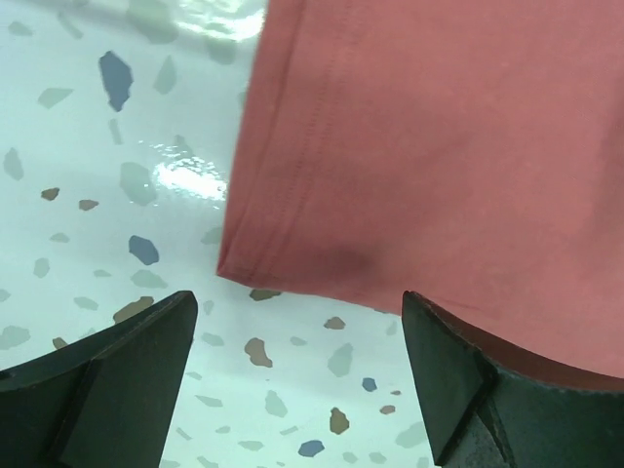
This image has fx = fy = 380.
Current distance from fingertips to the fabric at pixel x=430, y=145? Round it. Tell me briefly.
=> Approximately 3 inches.
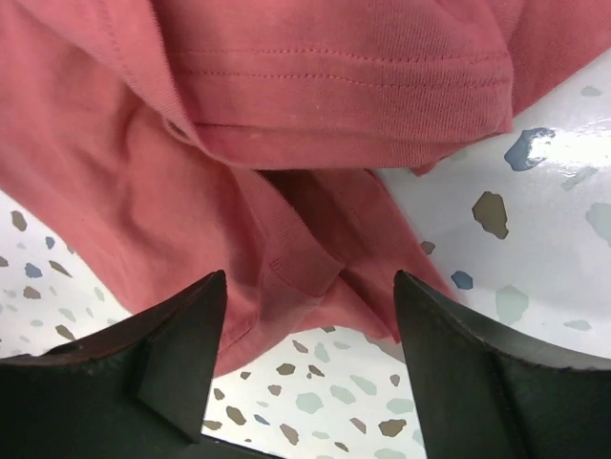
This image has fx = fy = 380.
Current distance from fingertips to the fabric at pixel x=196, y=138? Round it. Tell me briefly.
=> Approximately 3 inches.
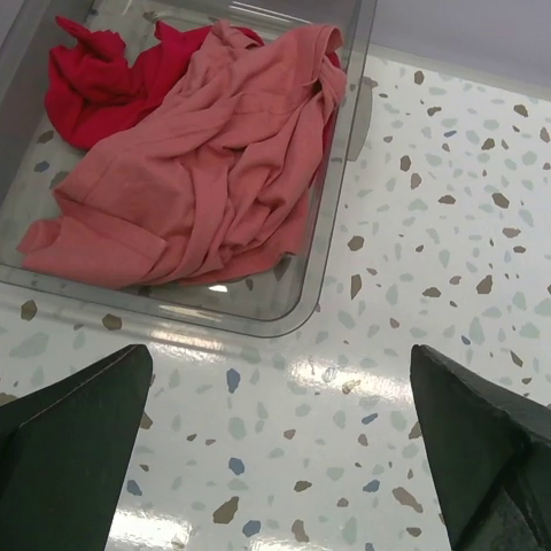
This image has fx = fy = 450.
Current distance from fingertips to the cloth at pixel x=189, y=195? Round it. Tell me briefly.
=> Approximately 10 inches.
